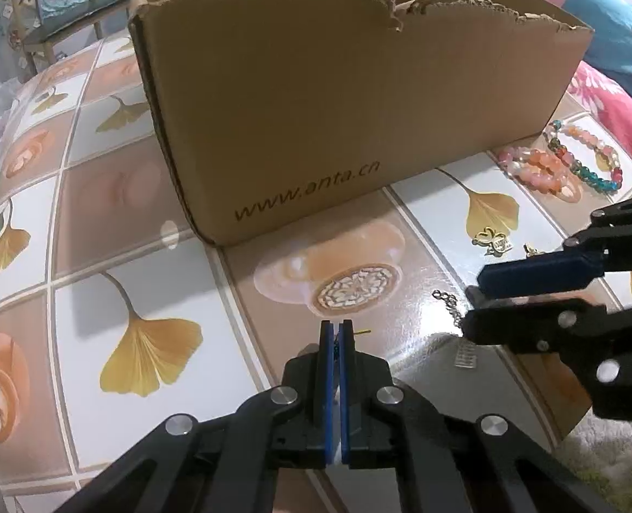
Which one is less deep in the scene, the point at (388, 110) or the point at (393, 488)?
The point at (393, 488).
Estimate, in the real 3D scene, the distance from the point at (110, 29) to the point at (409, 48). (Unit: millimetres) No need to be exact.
1686 mm.
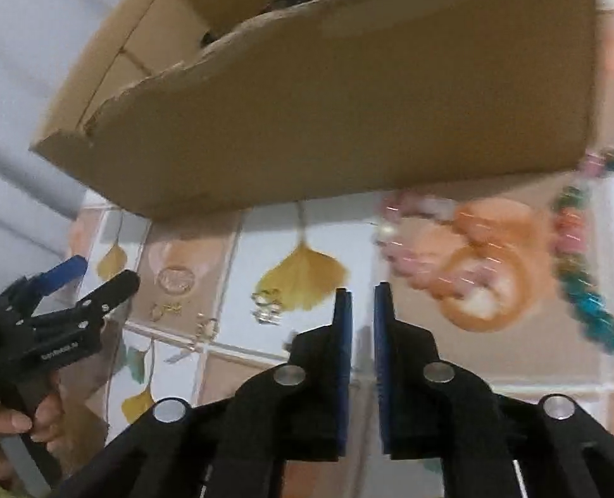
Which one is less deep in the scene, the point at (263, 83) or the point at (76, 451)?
The point at (263, 83).
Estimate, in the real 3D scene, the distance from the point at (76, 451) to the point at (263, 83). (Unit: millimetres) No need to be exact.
292 mm.
